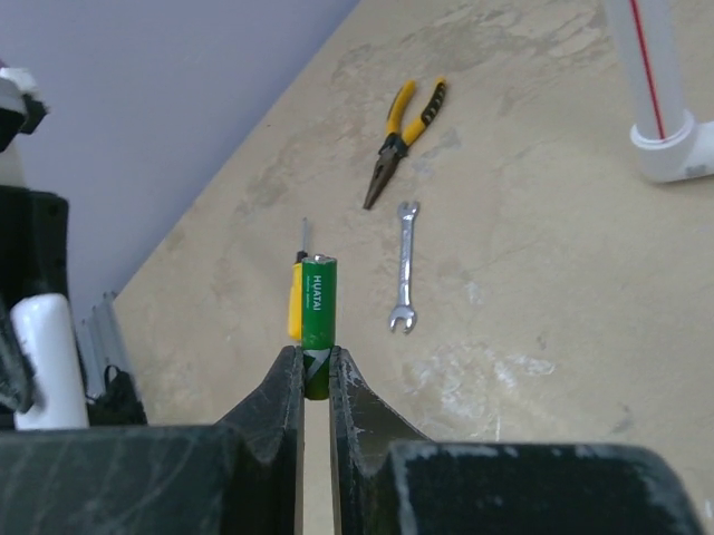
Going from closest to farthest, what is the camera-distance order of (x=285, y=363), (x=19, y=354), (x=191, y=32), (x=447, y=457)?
(x=447, y=457), (x=285, y=363), (x=19, y=354), (x=191, y=32)

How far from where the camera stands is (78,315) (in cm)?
77.0

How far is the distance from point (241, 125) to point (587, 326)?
59.5 cm

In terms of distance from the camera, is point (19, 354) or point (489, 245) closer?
point (19, 354)

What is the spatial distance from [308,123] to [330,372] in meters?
0.587

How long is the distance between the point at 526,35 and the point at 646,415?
382mm

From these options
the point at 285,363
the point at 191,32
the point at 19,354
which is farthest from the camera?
the point at 191,32

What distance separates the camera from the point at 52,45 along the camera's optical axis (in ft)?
1.901

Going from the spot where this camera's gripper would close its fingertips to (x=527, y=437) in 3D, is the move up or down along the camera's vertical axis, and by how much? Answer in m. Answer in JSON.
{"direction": "down", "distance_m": 0.083}

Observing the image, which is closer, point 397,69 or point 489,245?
point 489,245

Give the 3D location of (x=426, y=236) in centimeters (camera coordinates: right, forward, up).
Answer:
(6.3, 44.8, 2.8)

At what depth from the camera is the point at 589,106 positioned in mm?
416

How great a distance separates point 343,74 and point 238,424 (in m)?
0.653

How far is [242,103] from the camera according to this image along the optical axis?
734 mm

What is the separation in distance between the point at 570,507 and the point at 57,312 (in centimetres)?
27.7

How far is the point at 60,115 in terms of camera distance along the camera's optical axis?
618mm

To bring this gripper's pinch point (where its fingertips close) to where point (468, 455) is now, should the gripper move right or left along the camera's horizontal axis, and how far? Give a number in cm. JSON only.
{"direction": "right", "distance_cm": 1.9}

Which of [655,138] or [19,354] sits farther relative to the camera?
[655,138]

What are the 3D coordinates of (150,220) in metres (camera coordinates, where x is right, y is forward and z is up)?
(-0.329, 0.749, 0.075)

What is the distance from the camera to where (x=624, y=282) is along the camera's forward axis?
333 mm

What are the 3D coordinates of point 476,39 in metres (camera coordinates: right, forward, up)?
(0.130, 0.538, 0.249)

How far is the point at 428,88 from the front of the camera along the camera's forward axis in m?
0.544

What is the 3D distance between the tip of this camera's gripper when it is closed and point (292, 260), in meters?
0.397

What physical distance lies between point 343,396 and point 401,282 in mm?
337

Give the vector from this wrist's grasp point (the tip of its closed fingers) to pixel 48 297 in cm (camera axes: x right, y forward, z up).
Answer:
(-15.5, 10.1, 1.2)

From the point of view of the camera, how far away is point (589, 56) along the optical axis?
440 millimetres

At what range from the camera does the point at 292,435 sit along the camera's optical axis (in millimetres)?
80
